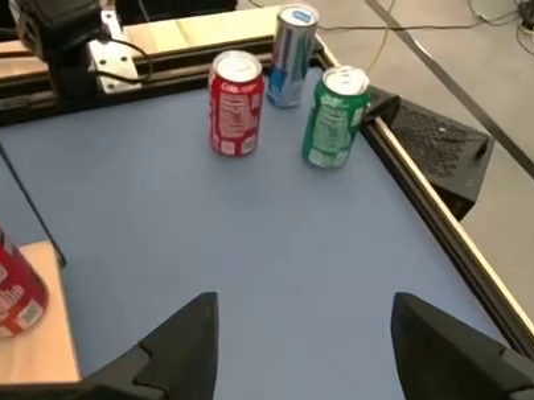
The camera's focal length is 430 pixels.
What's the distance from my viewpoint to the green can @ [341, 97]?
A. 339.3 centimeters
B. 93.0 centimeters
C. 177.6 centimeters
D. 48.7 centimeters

D

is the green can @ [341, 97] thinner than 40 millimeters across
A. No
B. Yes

A

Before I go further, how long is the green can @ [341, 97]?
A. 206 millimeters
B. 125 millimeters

B

